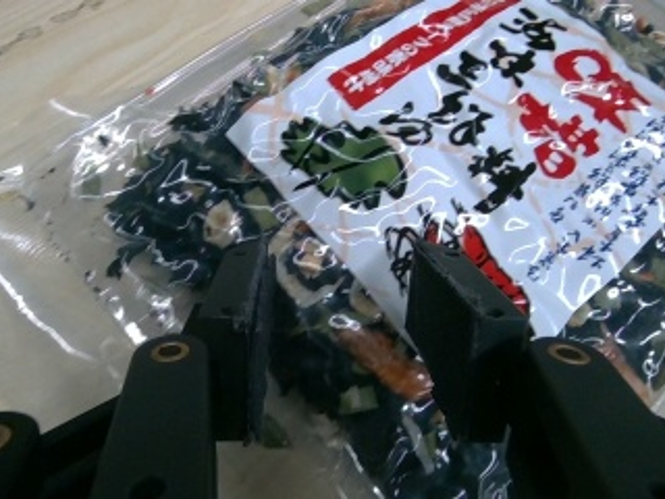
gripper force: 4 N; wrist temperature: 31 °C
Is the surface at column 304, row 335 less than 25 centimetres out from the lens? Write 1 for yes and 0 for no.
1
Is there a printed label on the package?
Yes, there is.
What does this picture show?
A black two-fingered gripper is held open over a clear plastic package of dark, dried-looking food with a white label.
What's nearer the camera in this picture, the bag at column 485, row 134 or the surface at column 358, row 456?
the surface at column 358, row 456
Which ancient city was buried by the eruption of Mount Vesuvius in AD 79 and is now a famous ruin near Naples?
Pompeii was buried by the eruption of Mount Vesuvius in AD 79.
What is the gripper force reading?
4 N
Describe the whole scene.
A clear, shiny plastic package lies on a pale wood-look surface, filled with dark flakes and some green, beige and orange-brown pieces. Its white label has red and black Japanese writing and a green leaf-like drawing. The black jaws of a gripper reach in from the bottom of the view.
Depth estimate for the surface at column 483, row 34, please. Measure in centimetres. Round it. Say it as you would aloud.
fifteen centimetres
